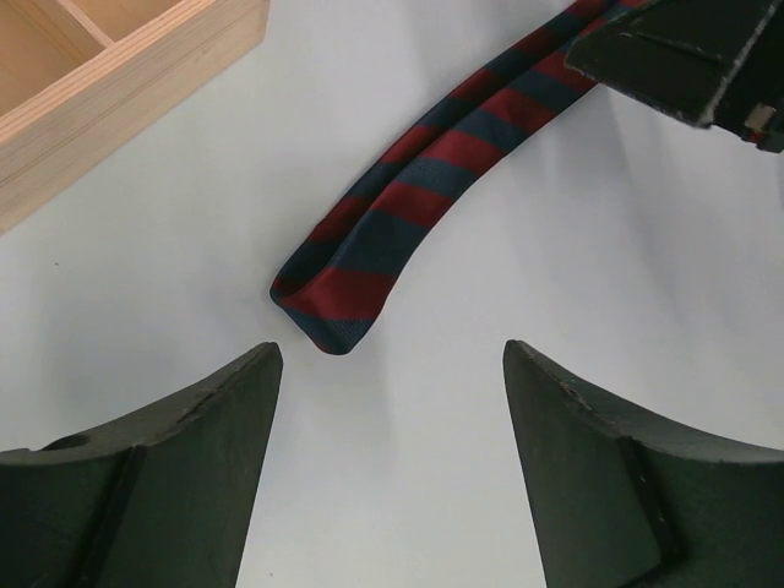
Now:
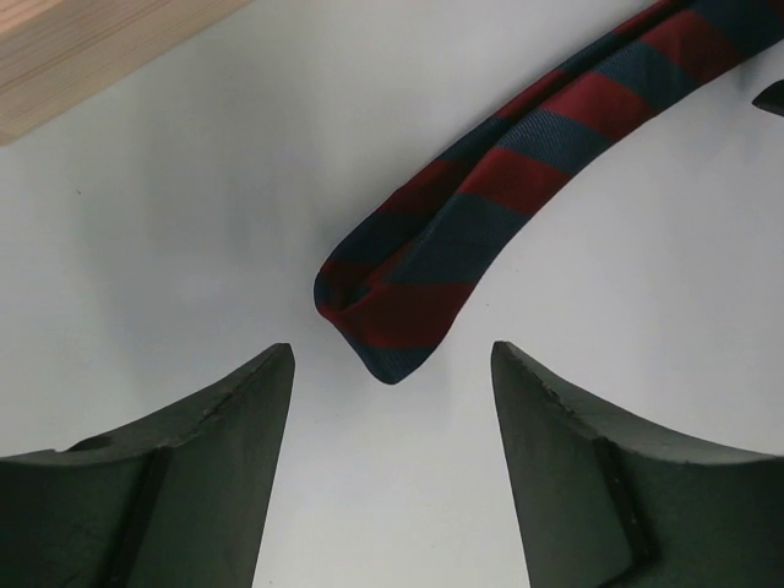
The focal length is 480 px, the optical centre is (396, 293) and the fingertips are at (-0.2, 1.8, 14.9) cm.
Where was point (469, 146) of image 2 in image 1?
[369, 184]
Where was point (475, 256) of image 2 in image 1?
[393, 256]
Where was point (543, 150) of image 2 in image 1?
[428, 182]
